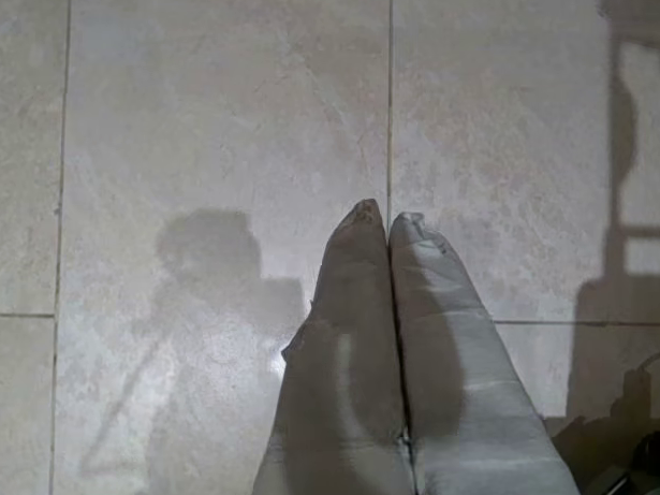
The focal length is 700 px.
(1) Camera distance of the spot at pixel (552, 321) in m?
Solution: 0.677
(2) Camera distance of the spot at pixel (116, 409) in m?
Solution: 0.659
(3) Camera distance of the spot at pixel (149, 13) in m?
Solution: 0.699
